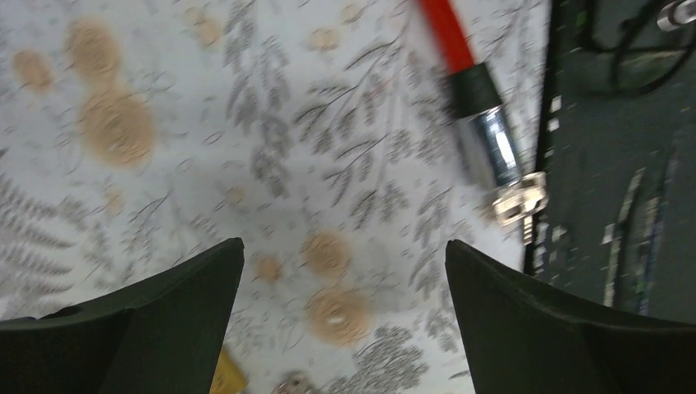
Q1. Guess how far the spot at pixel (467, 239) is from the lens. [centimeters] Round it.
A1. 20 cm

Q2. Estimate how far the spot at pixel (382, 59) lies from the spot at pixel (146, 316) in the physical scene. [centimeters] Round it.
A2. 16 cm

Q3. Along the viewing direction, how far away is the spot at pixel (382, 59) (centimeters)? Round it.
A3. 18 cm

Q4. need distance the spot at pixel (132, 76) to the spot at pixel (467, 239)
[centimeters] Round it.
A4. 21 cm

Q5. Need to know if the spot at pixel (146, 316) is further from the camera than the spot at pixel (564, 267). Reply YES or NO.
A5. NO

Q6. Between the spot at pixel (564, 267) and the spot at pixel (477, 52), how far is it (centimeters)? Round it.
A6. 13 cm

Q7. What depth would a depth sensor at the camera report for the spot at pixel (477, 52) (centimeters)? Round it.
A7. 18 cm

